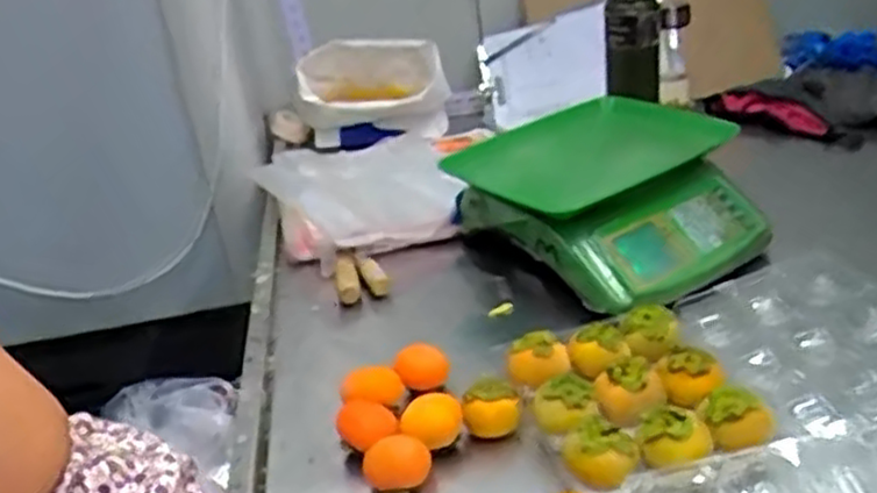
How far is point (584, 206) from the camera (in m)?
0.87
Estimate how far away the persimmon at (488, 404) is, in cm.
69.3
